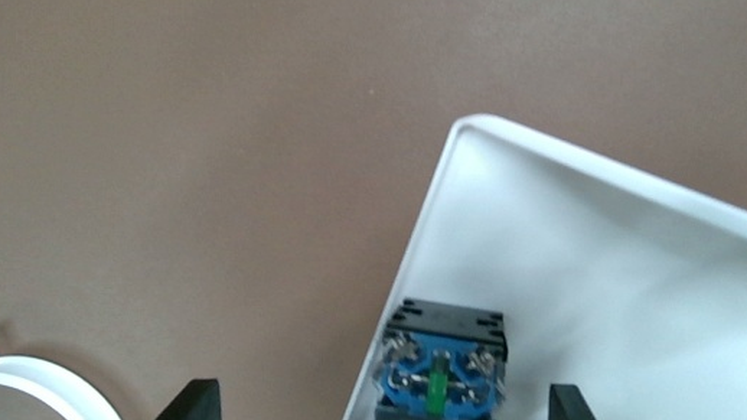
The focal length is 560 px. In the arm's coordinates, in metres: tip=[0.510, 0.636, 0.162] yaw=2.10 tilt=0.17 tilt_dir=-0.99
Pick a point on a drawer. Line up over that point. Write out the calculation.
Drawer: at (653, 264)
Where the gripper would land: (389, 397)
Offset right in the picture ≈ 0.079 m
Offset up in the picture ≈ 0.036 m
Picture right, in the arm's axes = (cos(yaw), sin(yaw)) = (cos(2.10), sin(2.10)) = (-0.505, 0.863)
Picture up, in the arm's axes = (-sin(yaw), cos(yaw)) = (-0.863, -0.505)
Move = offset right * picture right + offset up * picture up = 0.079 * (-0.505, 0.863) + 0.036 * (-0.863, -0.505) = (-0.071, 0.050) m
Target = tip + move = (0.510, 0.636) + (-0.071, 0.050) = (0.439, 0.686) m
Distance to move = sqrt((-0.071)^2 + 0.050^2) = 0.087 m
Lined up to begin with (within 0.02 m)? 0.087 >= 0.02, so no
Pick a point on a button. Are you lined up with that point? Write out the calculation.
Button: at (437, 416)
Where the gripper would land: (389, 397)
Offset right in the picture ≈ 0.017 m
Offset up in the picture ≈ 0.001 m
Picture right, in the arm's axes = (cos(yaw), sin(yaw)) = (cos(2.10), sin(2.10)) = (-0.505, 0.863)
Picture up, in the arm's axes = (-sin(yaw), cos(yaw)) = (-0.863, -0.505)
Move = offset right * picture right + offset up * picture up = 0.017 * (-0.505, 0.863) + 0.001 * (-0.863, -0.505) = (-0.009, 0.014) m
Target = tip + move = (0.510, 0.636) + (-0.009, 0.014) = (0.501, 0.650) m
Distance to move = sqrt((-0.009)^2 + 0.014^2) = 0.017 m
Lined up (within 0.02 m)? 0.017 < 0.02, so yes
